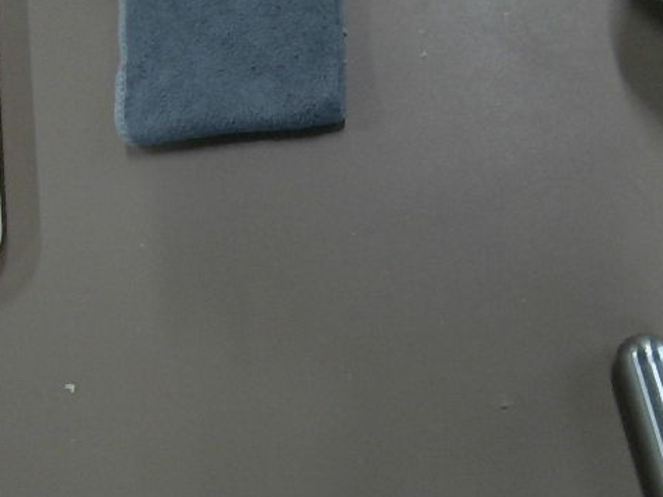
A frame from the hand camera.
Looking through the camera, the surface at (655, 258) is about 29.3 cm away.
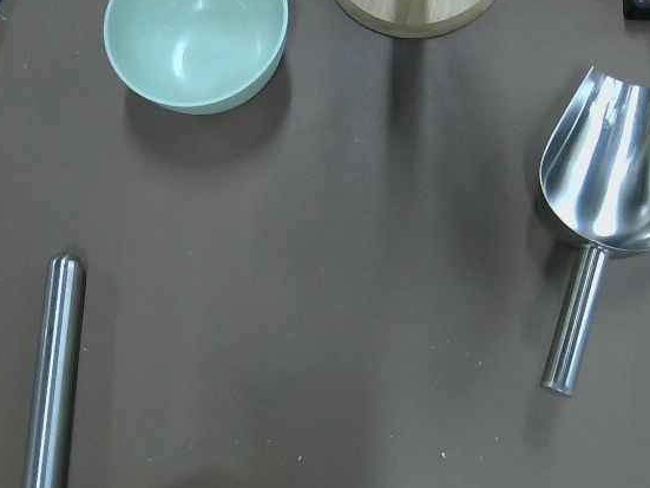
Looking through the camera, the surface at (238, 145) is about 42.4 cm away.
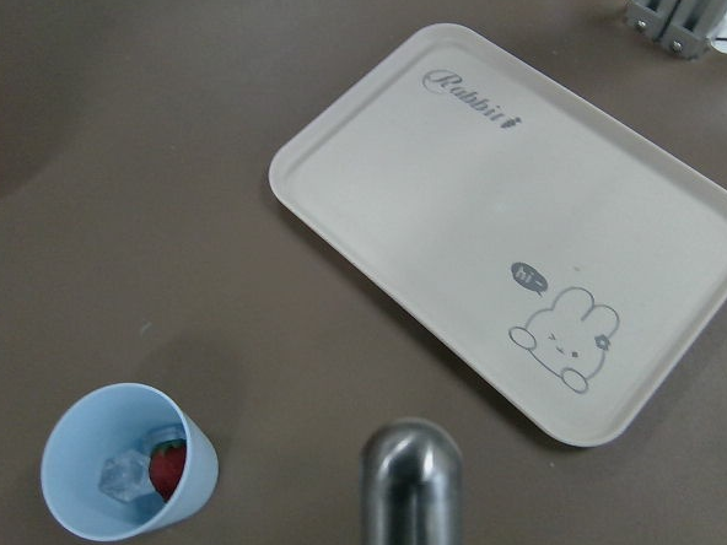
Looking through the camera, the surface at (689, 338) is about 36.6 cm away.
